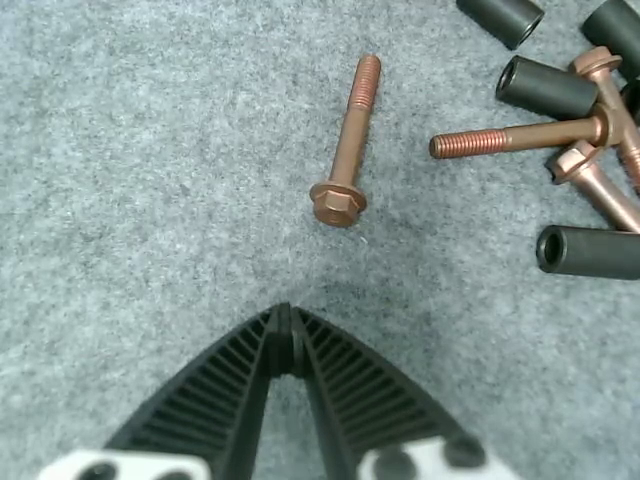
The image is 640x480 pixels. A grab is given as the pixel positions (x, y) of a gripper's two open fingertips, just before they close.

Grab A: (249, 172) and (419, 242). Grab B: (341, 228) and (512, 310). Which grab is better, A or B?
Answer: A

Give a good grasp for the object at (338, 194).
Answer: [[246, 198], [420, 220]]

